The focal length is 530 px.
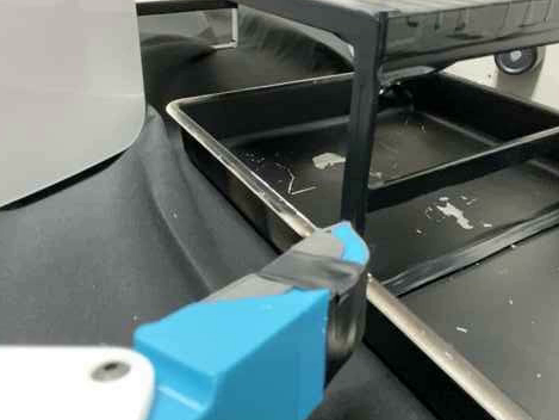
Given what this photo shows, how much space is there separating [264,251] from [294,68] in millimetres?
423

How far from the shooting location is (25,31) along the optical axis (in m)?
0.336

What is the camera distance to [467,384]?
0.195 metres

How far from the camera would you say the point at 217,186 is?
40.0cm

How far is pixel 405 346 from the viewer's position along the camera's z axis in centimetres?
22.6

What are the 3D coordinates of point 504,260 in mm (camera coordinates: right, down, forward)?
(137, 30, 331)

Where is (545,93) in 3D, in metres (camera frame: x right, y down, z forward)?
(0.263, -0.116, 0.532)

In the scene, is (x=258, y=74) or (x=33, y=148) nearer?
(x=33, y=148)

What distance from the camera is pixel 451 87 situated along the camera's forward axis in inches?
20.27

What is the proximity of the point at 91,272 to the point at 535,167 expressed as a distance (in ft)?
1.169

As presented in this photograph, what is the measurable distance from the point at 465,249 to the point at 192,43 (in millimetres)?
518

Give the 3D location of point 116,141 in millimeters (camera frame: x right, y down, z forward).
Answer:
(-132, -55, 425)

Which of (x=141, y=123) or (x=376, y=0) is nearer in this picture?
(x=376, y=0)

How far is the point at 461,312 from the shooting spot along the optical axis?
0.959 feet

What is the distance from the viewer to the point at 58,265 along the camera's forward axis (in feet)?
1.040

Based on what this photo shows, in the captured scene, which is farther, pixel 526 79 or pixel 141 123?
pixel 526 79

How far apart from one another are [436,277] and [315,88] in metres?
0.249

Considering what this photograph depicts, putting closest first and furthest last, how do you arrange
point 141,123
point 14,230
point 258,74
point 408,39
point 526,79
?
point 408,39
point 14,230
point 141,123
point 526,79
point 258,74

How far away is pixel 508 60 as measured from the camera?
0.531 metres

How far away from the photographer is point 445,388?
0.210m

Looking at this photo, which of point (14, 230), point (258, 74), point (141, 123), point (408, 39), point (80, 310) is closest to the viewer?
point (408, 39)

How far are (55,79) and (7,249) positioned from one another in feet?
0.396

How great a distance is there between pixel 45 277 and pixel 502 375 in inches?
9.66
